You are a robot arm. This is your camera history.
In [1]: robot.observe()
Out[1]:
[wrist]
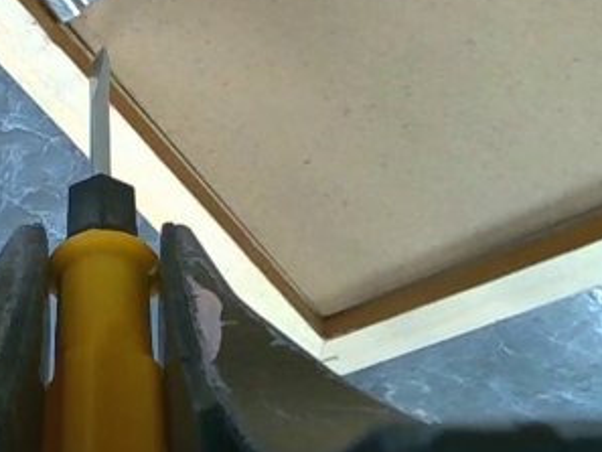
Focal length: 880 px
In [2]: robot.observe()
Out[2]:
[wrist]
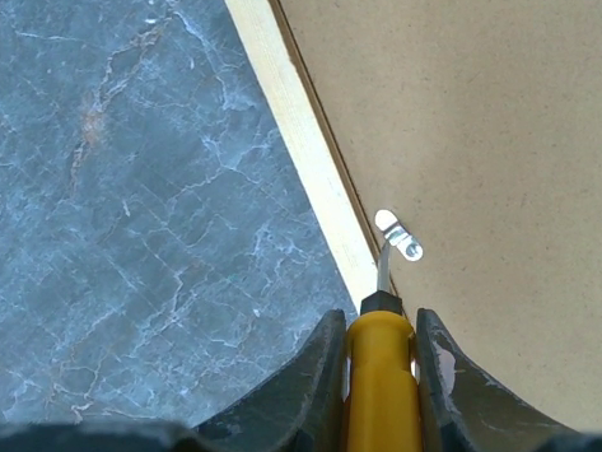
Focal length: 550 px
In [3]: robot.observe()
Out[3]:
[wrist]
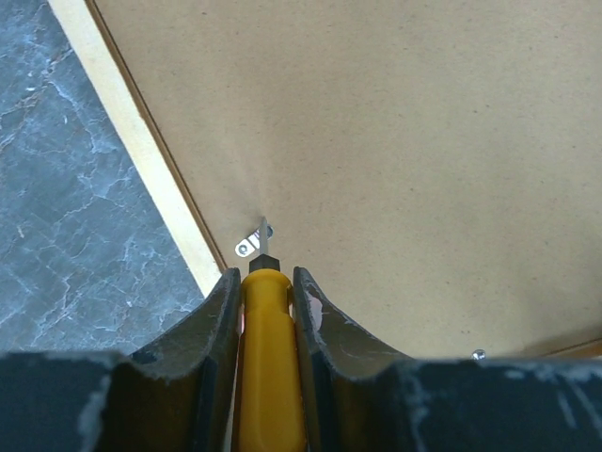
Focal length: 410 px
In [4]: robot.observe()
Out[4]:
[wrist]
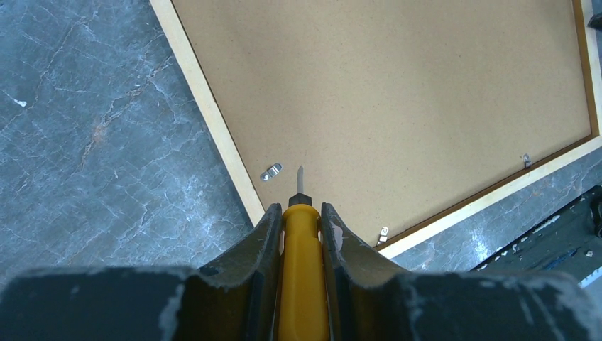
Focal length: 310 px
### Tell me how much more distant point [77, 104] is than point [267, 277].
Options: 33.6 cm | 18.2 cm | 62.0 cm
18.2 cm

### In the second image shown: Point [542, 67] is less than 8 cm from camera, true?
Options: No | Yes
No

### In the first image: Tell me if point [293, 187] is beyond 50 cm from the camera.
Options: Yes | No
No

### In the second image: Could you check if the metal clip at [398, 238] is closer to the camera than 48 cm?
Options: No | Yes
Yes

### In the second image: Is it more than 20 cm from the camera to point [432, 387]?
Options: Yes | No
No

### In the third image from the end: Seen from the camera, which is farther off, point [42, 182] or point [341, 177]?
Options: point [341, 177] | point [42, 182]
point [42, 182]

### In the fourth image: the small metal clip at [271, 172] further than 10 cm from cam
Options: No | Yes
Yes

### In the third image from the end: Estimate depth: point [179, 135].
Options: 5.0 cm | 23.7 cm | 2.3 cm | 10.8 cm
23.7 cm

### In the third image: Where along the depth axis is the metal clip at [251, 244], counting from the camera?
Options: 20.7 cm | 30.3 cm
20.7 cm

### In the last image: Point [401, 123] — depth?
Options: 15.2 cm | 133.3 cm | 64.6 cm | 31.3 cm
31.3 cm

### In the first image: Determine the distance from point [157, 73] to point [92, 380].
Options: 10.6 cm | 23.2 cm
10.6 cm

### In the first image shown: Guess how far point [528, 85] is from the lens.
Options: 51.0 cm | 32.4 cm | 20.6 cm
20.6 cm

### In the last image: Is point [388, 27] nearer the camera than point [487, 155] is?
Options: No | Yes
Yes

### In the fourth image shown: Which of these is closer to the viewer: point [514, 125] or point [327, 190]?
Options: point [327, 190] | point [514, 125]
point [327, 190]

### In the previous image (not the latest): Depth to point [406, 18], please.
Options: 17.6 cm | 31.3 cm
17.6 cm

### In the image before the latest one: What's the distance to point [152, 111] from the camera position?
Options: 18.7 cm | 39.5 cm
18.7 cm

